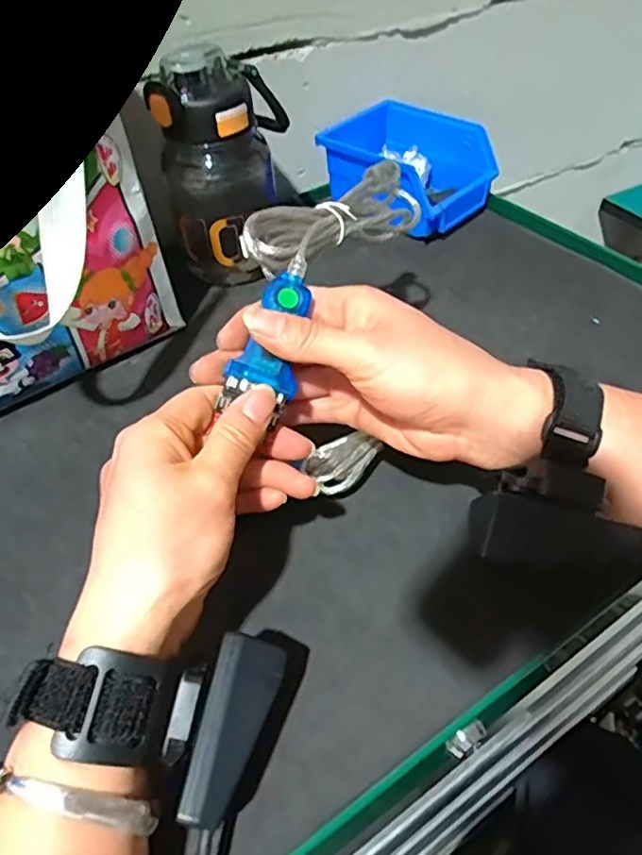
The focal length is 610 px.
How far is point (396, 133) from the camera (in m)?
0.552
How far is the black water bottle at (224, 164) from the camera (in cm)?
50.1
